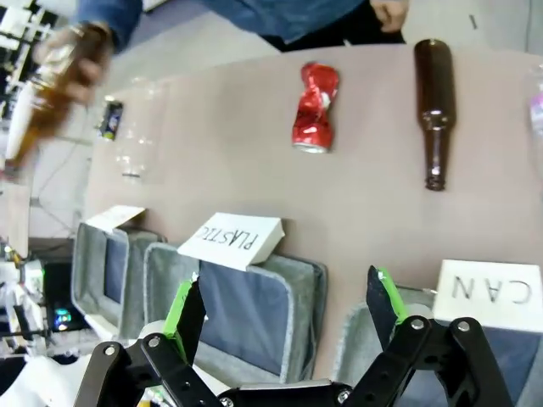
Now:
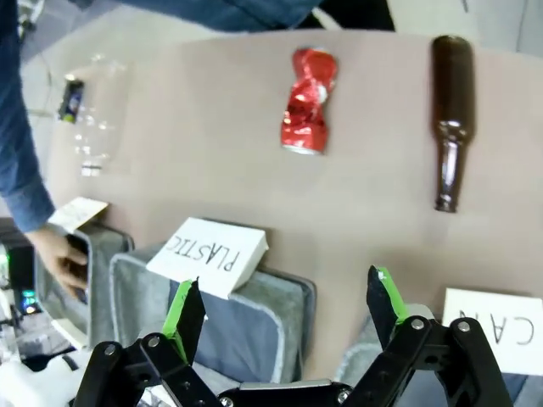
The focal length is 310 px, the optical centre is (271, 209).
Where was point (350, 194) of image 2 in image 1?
[354, 183]
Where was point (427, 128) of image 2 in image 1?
[415, 120]
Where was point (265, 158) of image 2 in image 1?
[281, 158]
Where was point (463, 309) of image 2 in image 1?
[459, 275]
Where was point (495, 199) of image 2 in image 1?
[483, 178]
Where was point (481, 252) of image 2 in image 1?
[474, 227]
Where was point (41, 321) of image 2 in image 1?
[72, 338]
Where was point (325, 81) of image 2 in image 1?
[328, 89]
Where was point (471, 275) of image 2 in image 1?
[467, 249]
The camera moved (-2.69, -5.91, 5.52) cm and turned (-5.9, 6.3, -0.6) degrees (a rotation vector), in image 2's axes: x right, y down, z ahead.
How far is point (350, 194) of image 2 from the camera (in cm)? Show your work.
Same point in image 1: (354, 183)
Lens distortion: small
Without the rotation = (354, 183) rotated by (5.9, -6.3, 0.6) degrees = (320, 152)
Disparity in y = 152 − 194 = -42 px
Pixels from centre = 152 − 209 = -57 px
Depth = (focal length × move down − pixels from centre × move ahead) ÷ disparity = (310 × (-5.91) − (-57) × 5.52) ÷ (-42) = (-1832.1 − (-314.64)) ÷ (-42) = -1517.46 ÷ (-42) = 36.1 cm
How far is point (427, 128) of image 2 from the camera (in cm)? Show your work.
Same point in image 1: (415, 120)
Lens distortion: too large to triangulate
Estimated depth ≈ 32.0 cm
